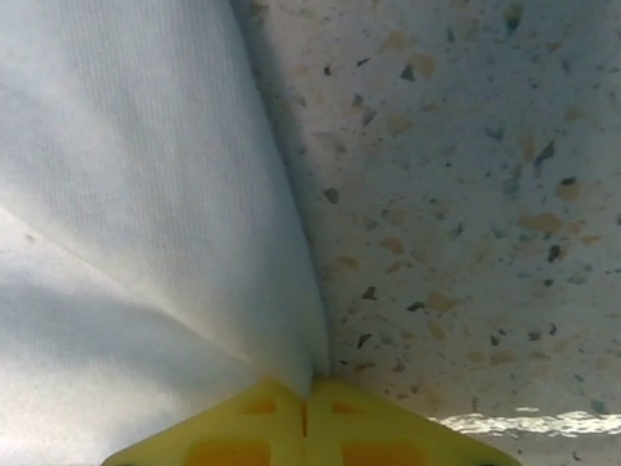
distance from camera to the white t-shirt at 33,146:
84 mm
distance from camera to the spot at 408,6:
63 mm
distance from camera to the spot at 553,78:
63 mm
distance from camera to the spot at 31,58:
79 mm
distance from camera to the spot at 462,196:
72 mm
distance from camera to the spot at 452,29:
63 mm
